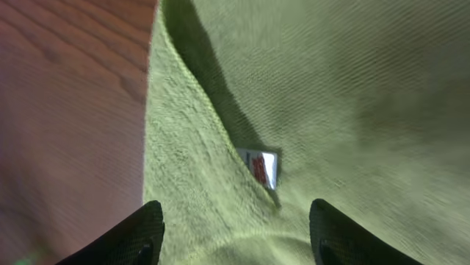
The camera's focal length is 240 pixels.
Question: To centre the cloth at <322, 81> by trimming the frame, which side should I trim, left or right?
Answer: left

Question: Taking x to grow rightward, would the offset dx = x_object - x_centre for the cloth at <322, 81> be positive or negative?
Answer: positive

